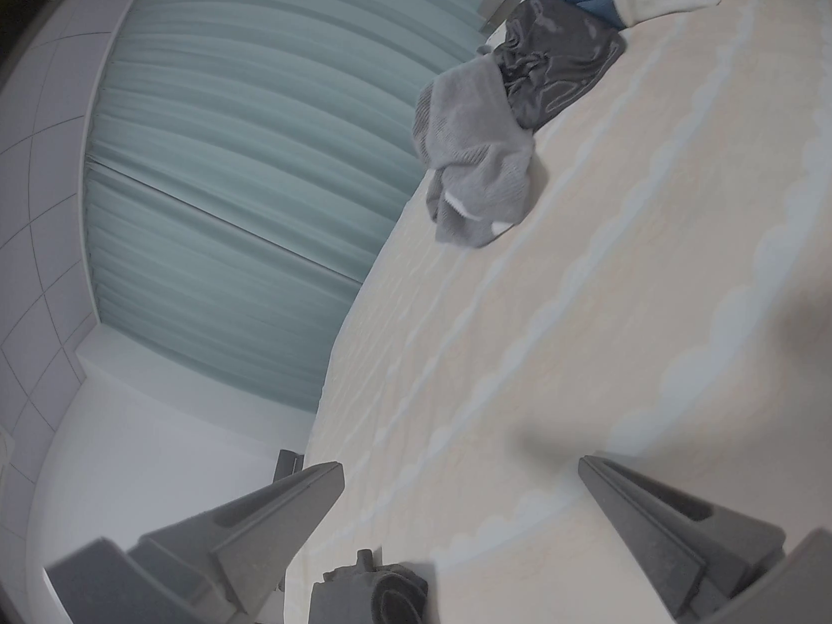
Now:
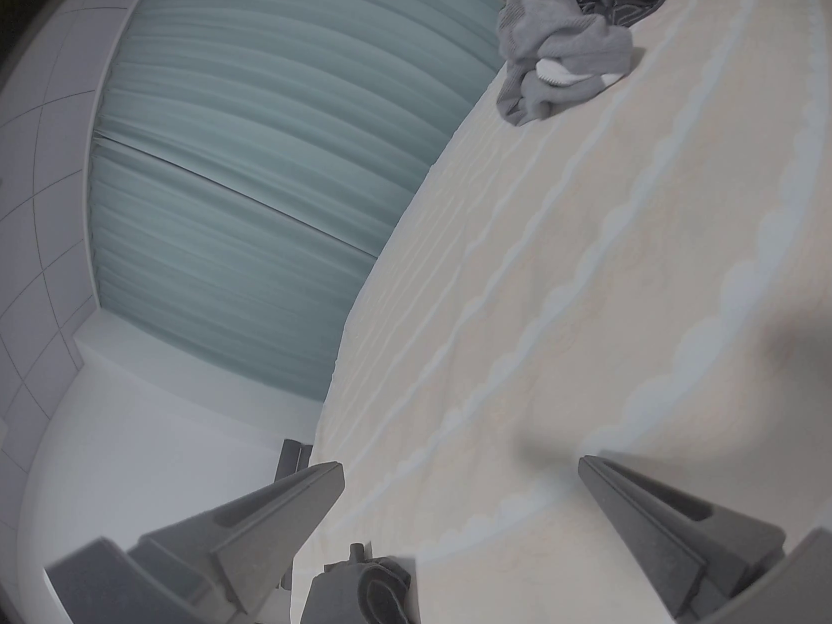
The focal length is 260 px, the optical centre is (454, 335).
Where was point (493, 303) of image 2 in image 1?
[387, 442]
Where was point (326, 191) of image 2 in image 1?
[310, 220]
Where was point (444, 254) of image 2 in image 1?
[381, 353]
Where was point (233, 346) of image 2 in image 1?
[229, 361]
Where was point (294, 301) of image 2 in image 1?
[284, 322]
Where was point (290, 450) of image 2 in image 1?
[286, 460]
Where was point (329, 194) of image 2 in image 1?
[313, 223]
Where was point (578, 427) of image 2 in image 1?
[398, 555]
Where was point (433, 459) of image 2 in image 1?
[355, 531]
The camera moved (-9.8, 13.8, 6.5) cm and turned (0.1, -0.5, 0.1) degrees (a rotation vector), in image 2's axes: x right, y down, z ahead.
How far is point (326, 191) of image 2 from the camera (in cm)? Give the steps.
Same point in image 1: (310, 220)
Lens distortion: too large to triangulate
Estimated depth: about 118.2 cm
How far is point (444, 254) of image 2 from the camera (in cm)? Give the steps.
Same point in image 1: (381, 353)
Lens distortion: small
With the camera's turn undone = (381, 353) rotated by (-0.1, 0.5, -0.1) degrees = (383, 354)
Disparity in y = 354 - 254 = 100 px
Pixels from centre = 354 - 335 = 19 px
Depth = (focal length * move down - pixels from centre * move ahead) / disparity = (260 * 13.8 - 19 * 6.5) / 100 = (3588 - 123.5) / 100 = 3464.5 / 100 = 34.6 cm
